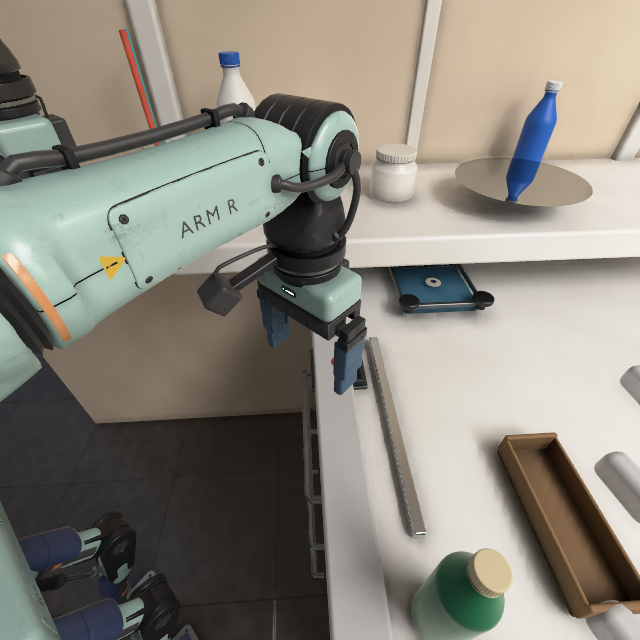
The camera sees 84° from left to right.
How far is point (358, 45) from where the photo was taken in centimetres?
71.8

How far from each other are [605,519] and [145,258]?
52.4 cm

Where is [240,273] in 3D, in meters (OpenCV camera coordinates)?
(-0.065, -0.038, 0.289)

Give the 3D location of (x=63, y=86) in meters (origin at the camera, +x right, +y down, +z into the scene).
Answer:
(-0.529, -0.482, 0.734)

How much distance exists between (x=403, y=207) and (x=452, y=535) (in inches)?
21.81

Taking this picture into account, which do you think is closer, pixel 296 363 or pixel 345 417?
pixel 345 417

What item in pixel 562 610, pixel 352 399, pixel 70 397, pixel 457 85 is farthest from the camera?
pixel 70 397

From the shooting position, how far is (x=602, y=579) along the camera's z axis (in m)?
0.380

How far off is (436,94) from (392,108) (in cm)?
9.8

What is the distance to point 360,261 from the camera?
0.639m

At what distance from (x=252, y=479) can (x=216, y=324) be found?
62.5cm

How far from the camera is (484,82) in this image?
30.51 inches

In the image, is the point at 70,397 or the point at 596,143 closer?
the point at 596,143

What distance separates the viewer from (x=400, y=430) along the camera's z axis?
0.503 meters

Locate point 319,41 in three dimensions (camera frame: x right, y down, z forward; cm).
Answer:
(-0.1, -55.6, 71.0)

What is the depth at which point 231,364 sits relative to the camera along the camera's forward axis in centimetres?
134.3

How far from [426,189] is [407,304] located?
28.1cm

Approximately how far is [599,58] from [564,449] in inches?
32.38

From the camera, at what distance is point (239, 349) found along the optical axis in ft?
4.236

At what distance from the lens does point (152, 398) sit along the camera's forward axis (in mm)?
1454

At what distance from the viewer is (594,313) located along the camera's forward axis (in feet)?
2.322

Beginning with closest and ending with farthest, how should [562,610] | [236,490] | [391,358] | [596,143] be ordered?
[562,610] → [391,358] → [596,143] → [236,490]

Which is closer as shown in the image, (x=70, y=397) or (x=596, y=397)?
(x=596, y=397)
